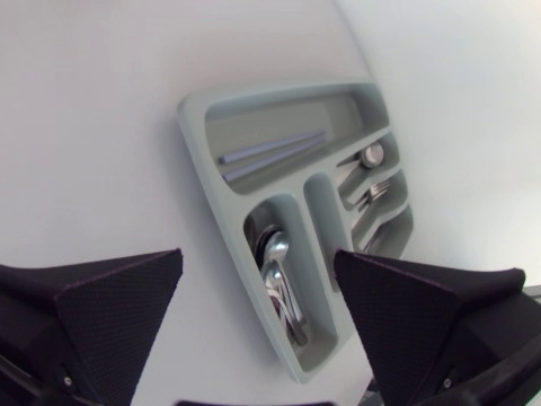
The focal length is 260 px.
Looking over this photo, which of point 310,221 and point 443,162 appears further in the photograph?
point 443,162

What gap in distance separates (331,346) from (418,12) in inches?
25.80

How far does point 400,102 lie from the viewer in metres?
0.531

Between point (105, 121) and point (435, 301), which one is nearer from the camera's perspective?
point (435, 301)

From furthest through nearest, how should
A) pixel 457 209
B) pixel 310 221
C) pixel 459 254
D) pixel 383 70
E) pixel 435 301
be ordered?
pixel 459 254 > pixel 457 209 > pixel 383 70 > pixel 310 221 > pixel 435 301

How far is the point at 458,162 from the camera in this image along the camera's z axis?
1.658ft

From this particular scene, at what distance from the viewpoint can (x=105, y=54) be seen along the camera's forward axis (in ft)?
0.459

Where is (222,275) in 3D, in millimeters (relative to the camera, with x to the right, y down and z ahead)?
(-39, 60, 202)

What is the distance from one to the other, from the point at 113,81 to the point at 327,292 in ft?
0.854

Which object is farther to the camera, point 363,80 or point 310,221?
point 363,80

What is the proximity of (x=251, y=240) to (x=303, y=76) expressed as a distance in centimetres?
24.0

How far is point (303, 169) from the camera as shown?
0.723 ft

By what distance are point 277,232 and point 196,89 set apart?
0.143m

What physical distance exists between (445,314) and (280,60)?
31.5 centimetres

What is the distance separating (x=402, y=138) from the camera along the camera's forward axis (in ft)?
1.879

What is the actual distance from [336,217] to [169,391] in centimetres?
22.4

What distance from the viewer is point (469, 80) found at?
396 millimetres

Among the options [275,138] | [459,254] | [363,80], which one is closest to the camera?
[275,138]

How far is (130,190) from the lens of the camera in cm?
15.5

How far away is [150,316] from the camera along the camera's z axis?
0.241ft

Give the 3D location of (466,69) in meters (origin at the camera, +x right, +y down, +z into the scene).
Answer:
(0.441, -0.288, 0.387)

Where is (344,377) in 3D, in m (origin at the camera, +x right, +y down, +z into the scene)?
(0.121, 0.283, 0.333)

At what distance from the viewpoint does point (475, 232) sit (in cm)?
54.0
